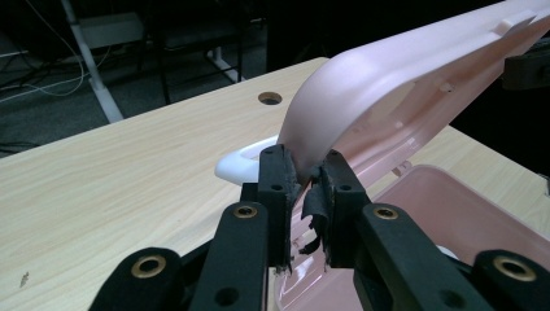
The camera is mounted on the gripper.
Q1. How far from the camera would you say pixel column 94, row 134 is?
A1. The photo places pixel column 94, row 134 at a depth of 46.5 centimeters.

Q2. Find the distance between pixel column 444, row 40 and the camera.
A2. The distance from the camera to pixel column 444, row 40 is 10.6 centimeters.

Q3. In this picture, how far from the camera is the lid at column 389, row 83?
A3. The camera sees the lid at column 389, row 83 at a depth of 8.4 centimeters.

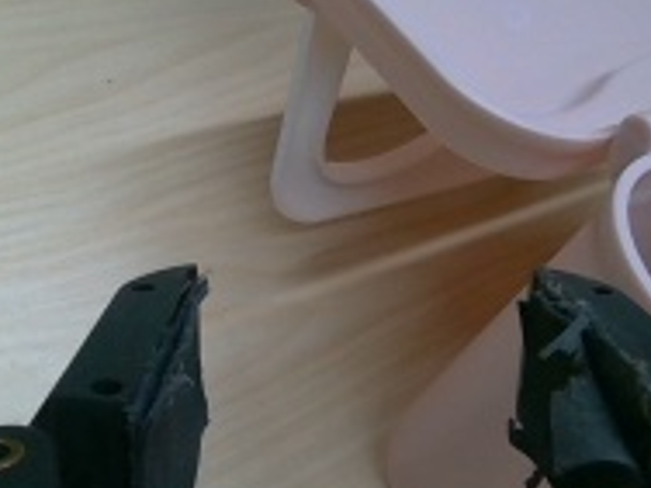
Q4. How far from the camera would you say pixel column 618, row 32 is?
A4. The photo places pixel column 618, row 32 at a depth of 25.7 centimeters.

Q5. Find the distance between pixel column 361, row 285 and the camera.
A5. The distance from the camera to pixel column 361, row 285 is 27.4 centimeters.

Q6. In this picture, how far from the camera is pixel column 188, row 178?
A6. The camera sees pixel column 188, row 178 at a depth of 27.5 centimeters.

